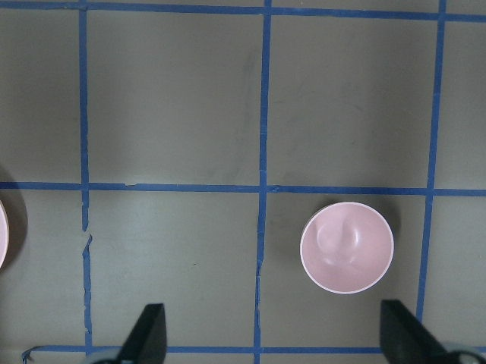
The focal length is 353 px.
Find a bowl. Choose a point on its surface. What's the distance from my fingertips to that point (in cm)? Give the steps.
Where the fingertips would meet: pixel (271, 310), depth ≈ 16.0 cm
Bowl: pixel (347, 247), depth ≈ 49.6 cm
Forward = object depth - fingertip depth = 49.6 - 16.0 = 33.6 cm
Right of the fingertips ≈ 13.3 cm
Down from the fingertips ≈ 3.2 cm
Straight-line distance = sqrt(forward^2 + right^2 + down^2) = sqrt(33.6^2 + 13.3^2 + 3.2^2) = 36.3 cm
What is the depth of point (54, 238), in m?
0.485
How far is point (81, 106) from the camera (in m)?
0.467
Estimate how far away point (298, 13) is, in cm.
46.1
